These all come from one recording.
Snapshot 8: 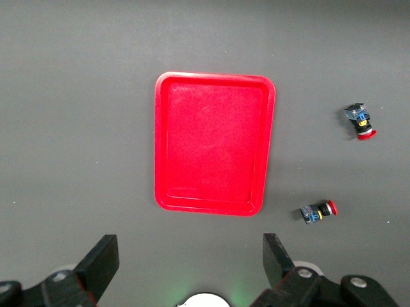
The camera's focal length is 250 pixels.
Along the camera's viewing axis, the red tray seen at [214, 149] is 60 centimeters out.
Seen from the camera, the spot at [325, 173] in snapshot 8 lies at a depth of 60 centimeters.
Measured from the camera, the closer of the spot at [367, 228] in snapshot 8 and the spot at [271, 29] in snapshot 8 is the spot at [271, 29] in snapshot 8.
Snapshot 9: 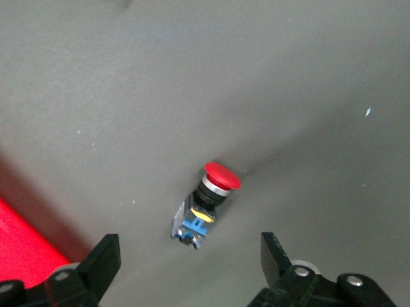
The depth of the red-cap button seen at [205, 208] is 24 centimeters.
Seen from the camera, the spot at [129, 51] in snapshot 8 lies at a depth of 56 centimeters.
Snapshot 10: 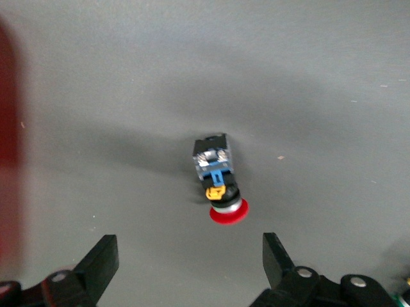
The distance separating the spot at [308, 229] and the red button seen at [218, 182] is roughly 13 centimeters.
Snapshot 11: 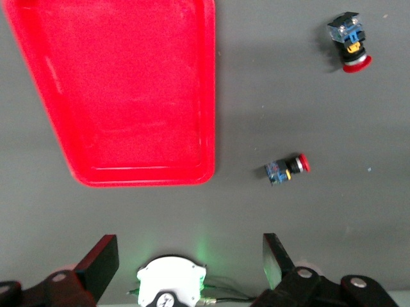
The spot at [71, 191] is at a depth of 52 centimeters.
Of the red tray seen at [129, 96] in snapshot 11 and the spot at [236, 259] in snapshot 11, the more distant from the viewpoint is the spot at [236, 259] in snapshot 11.
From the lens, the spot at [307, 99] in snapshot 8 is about 56 centimeters away.
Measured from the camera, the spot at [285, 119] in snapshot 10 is 22 centimeters away.
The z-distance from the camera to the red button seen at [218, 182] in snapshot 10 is 20 centimeters.
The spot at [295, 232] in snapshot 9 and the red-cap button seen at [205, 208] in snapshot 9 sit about 11 centimeters from each other.
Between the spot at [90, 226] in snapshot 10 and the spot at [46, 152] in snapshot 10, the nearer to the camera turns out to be the spot at [46, 152] in snapshot 10.
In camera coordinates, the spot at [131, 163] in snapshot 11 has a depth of 48 centimeters.
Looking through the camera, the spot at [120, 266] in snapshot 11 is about 67 centimeters away.
